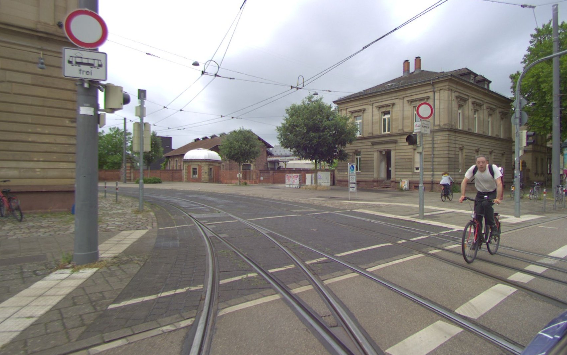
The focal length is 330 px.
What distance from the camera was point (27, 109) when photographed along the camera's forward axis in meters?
11.0

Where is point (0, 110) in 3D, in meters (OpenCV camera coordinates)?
(-9.07, -2.06, 10.59)

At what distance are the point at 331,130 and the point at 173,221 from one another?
847 inches

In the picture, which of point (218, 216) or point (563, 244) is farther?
point (218, 216)

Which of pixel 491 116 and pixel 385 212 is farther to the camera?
pixel 491 116

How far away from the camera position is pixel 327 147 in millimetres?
31383

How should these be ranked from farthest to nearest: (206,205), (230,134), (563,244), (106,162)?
(106,162), (230,134), (206,205), (563,244)

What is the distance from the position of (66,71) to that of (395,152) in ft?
101

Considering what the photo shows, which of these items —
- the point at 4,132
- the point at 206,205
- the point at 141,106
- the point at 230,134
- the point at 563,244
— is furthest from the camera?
the point at 230,134

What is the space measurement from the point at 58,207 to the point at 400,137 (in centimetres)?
2843

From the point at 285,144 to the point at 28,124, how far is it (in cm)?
2246

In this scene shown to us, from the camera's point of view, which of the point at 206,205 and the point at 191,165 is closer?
the point at 206,205

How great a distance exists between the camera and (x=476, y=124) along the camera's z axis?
3225 centimetres

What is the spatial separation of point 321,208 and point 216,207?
16.5 ft

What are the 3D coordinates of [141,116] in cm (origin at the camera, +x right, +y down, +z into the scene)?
(-554, -228, 1283)

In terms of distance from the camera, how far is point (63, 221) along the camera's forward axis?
10273 mm

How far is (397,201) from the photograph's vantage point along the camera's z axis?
19.2 metres

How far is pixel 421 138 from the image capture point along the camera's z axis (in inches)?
1189

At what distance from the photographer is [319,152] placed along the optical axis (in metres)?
31.5

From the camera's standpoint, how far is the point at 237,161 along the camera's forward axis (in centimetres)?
3999

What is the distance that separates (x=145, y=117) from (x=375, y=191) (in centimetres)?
2322

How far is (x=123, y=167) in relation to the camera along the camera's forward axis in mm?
47770

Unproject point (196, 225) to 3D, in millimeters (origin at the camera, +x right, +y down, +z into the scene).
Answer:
(-2679, 1418, 10163)
